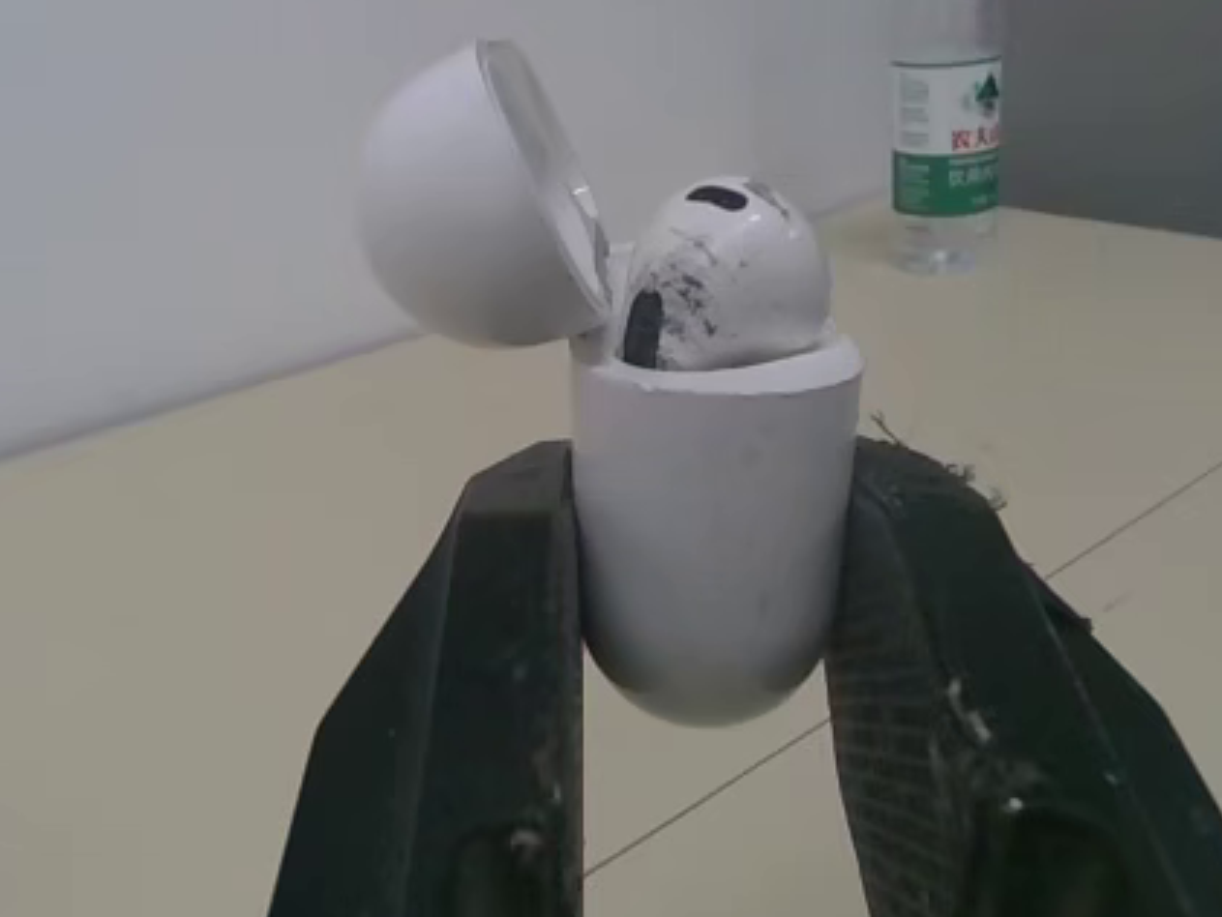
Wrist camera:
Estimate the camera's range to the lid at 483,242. 2.9 in
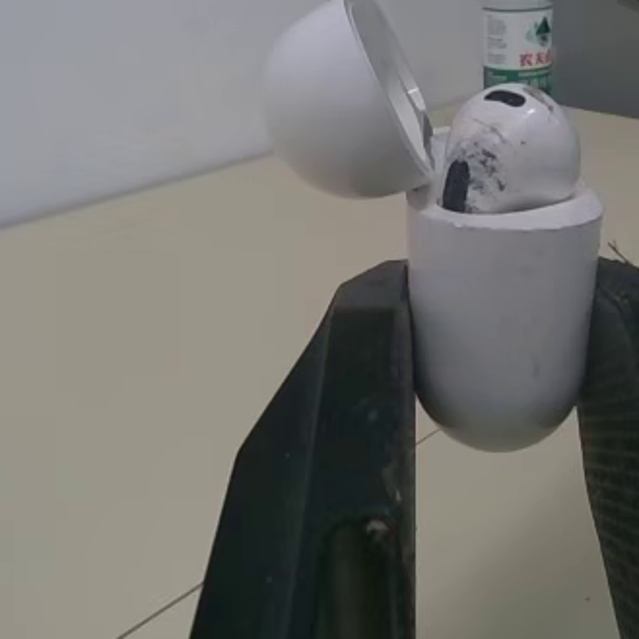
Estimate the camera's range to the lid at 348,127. 2.9 in
